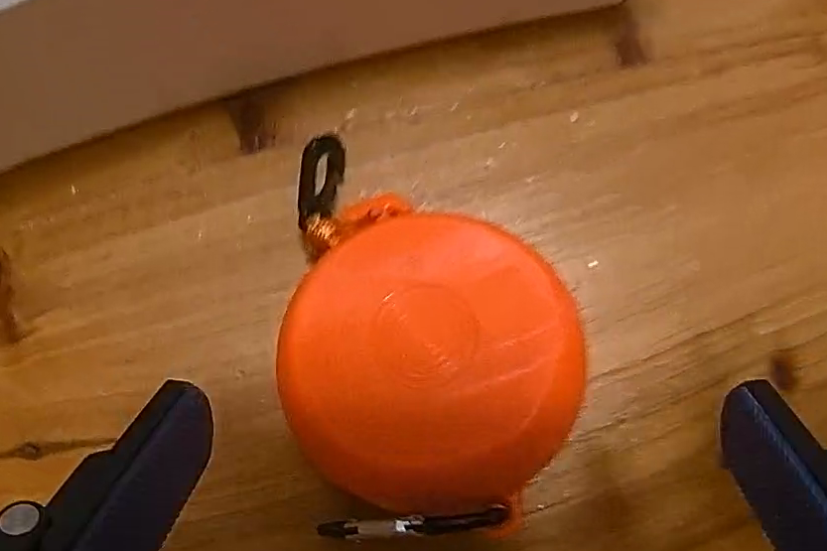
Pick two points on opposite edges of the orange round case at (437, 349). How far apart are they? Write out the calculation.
Real span ≈ 7.1 cm
Endpoints: (279, 329), (587, 369)
Span in pixels = √((587 − 279)² + (369 − 329)²) = 311 px
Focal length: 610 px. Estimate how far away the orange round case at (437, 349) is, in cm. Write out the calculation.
Depth = focal length × real span / span in pixels = 610 × 7.1 / 311 = 13.9 cm
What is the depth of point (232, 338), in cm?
17.0
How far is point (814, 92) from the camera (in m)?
0.215
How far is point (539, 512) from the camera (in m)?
0.161
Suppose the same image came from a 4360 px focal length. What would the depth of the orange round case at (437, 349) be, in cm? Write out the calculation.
Depth = focal length × real span / span in pixels = 4360 × 7.1 / 311 = 99.5 cm
